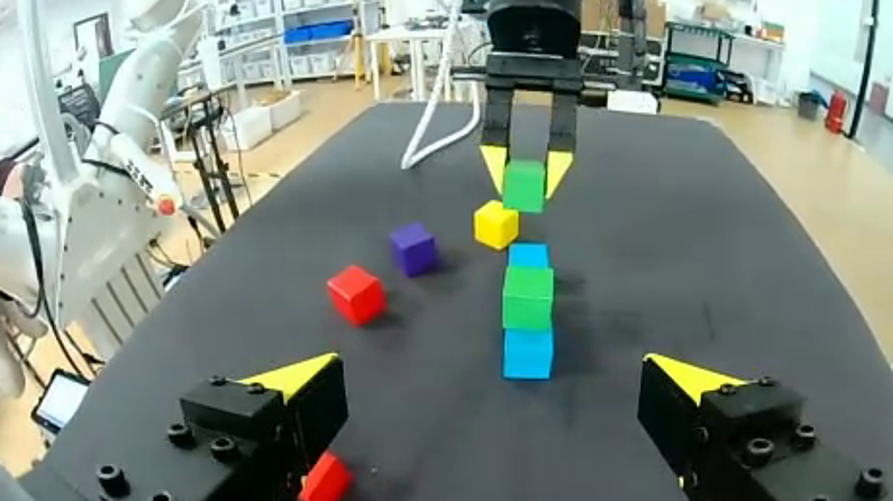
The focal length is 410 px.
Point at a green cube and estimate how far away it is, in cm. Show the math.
Pixel: (527, 284)
Opposite edges: (528, 267), (528, 329)
Apparent span = 329 − 267 = 62 px
True span ≈ 3.9 cm
Depth = focal length × true span ÷ apparent span = 410 × 3.9 ÷ 62 = 25.8 cm
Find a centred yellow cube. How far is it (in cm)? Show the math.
Pixel: (492, 220)
Opposite edges: (476, 213), (516, 237)
Apparent span = √((516 − 476)² + (237 − 213)²) = 47 px
True span ≈ 4.4 cm
Depth = focal length × true span ÷ apparent span = 410 × 4.4 ÷ 47 = 38.4 cm
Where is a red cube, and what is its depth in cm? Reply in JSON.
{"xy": [354, 290], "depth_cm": 28.3}
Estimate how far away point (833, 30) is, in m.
3.311
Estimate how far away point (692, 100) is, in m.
3.736
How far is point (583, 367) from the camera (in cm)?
26.4
